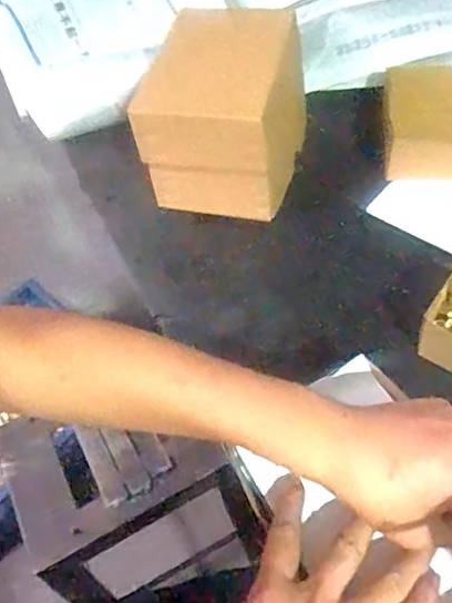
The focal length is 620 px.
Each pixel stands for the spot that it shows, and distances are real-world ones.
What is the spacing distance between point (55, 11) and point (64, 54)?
52mm

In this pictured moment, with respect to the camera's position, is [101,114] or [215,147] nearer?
[215,147]

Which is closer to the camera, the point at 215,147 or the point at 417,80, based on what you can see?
the point at 215,147

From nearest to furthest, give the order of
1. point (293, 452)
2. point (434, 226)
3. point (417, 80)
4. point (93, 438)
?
point (293, 452), point (434, 226), point (417, 80), point (93, 438)

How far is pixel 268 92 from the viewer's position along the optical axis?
50.0 cm

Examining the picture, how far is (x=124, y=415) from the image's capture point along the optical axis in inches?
14.31

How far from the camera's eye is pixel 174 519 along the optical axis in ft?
3.181

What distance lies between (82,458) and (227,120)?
0.432m

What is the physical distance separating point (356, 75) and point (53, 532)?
1.951ft

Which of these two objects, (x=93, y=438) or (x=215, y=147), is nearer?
(x=215, y=147)

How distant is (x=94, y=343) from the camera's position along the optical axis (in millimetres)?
360

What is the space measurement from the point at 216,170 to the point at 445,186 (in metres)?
0.234

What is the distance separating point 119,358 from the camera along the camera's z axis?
0.358 m

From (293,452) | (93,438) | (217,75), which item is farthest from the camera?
(93,438)

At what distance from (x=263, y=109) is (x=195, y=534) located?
2.279ft

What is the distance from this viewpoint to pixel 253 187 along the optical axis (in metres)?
0.561

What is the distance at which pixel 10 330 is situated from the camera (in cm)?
35.3

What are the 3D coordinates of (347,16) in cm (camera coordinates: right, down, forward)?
(13.5, -31.7, 65.7)

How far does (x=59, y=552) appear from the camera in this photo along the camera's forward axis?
26.77 inches

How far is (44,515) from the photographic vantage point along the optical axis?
2.292ft

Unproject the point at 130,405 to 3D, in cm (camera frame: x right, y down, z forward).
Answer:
(-5.4, 5.7, 35.9)

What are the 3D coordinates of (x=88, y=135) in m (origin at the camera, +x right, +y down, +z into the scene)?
(-0.154, -0.188, 0.689)

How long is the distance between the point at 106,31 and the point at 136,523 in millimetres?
606
